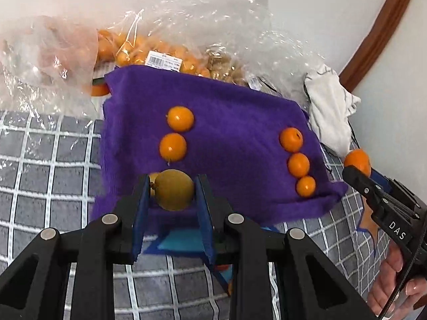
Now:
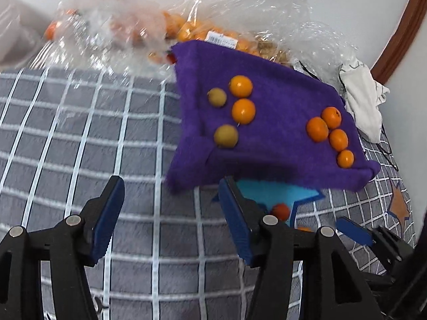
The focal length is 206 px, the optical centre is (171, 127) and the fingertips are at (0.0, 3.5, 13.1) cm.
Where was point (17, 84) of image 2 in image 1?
out of view
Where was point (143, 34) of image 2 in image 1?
[72, 65]
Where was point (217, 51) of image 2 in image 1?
[154, 78]
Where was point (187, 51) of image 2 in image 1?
[120, 80]
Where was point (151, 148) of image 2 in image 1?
[77, 202]
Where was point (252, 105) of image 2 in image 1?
[183, 141]
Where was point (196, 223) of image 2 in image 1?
[126, 276]
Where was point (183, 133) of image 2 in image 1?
[104, 185]
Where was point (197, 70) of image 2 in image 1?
[126, 106]
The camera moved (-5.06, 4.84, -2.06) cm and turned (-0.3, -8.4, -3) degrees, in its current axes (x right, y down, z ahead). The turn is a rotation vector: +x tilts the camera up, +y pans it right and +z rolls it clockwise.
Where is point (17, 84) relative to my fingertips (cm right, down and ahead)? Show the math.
Match in image 1: out of view, so can't triangulate
Depth: about 22.6 cm
Right of the camera: about -21.7 cm
Down from the camera: about -6.1 cm
Offset = (right, down, depth) - fingertips = (-21.7, -6.1, 22.6) - (0.0, 3.5, 13.1) = (-21.7, -9.6, 9.5) cm
Between the fingers? no
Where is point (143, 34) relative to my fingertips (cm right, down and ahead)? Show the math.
Match in image 1: (72, 65)
Lens distortion: too large to triangulate
Depth: about 28.9 cm
Right of the camera: about -4.3 cm
Down from the camera: about -14.3 cm
Offset = (right, down, depth) - fingertips = (-4.3, -14.3, 28.9) - (0.0, 3.5, 13.1) = (-4.3, -17.8, 15.8) cm
Between the fingers? no
